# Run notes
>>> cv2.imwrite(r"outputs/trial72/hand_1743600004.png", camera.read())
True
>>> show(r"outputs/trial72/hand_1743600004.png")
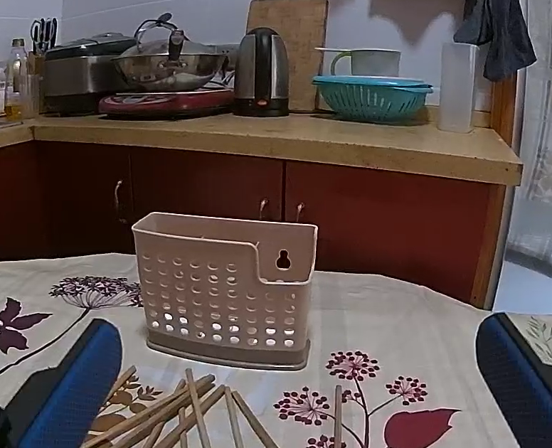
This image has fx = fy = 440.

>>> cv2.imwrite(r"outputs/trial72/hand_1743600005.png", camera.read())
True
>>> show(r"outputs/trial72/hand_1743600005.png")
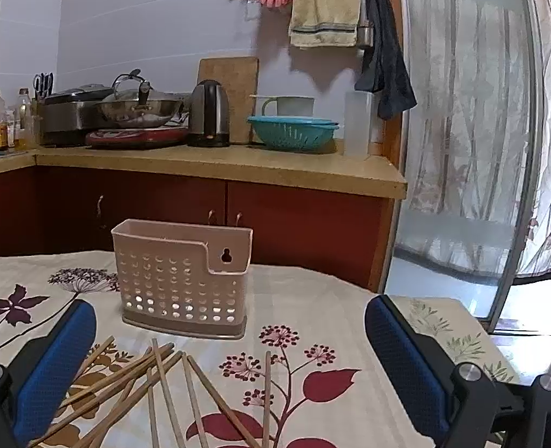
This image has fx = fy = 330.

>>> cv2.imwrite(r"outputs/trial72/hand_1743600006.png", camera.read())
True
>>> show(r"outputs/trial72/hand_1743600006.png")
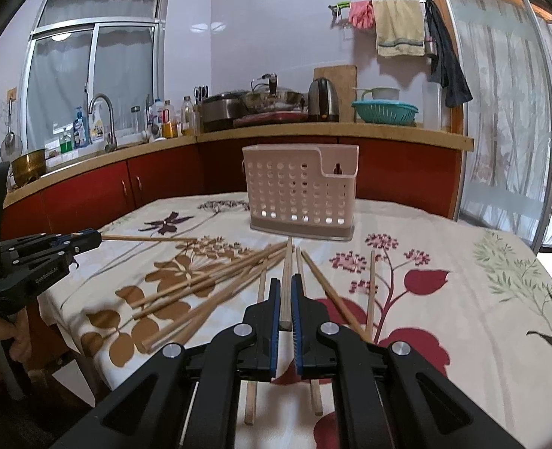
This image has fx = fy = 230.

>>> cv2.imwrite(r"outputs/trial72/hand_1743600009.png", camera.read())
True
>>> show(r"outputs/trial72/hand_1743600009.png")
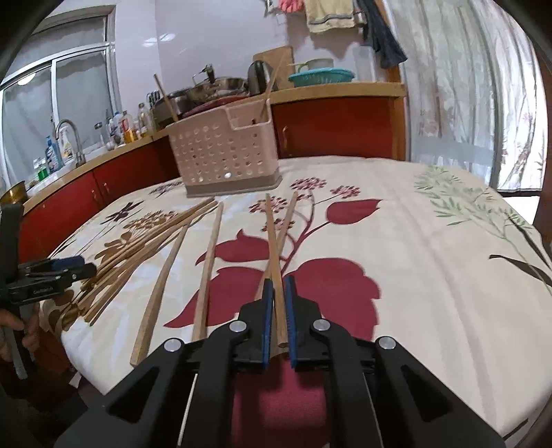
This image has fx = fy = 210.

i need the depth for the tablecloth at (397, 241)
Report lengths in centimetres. 17.3 cm.
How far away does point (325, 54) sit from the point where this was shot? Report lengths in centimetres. 80.7 cm.
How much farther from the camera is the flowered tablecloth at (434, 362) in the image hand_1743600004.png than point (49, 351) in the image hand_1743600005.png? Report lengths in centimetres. 37.9 cm.
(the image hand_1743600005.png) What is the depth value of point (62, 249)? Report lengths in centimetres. 98.0 cm.
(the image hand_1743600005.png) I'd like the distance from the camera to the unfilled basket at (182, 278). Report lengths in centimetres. 41.1 cm.
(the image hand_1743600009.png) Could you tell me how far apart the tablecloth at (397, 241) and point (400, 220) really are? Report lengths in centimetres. 4.0 cm.
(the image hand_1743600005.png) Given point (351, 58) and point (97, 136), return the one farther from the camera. Point (351, 58).
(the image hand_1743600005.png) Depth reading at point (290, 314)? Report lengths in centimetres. 51.7 cm.
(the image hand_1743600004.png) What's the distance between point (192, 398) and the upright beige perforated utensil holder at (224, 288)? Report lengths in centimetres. 11.4 cm.
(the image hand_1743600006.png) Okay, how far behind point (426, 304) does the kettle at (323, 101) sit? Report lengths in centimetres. 68.5 cm.
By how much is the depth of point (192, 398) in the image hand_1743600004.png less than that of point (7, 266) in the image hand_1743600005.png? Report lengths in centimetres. 13.6 cm.
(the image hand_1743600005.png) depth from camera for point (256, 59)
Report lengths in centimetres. 118.5 cm.
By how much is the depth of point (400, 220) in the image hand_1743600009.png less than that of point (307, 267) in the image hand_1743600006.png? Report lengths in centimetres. 9.8 cm.
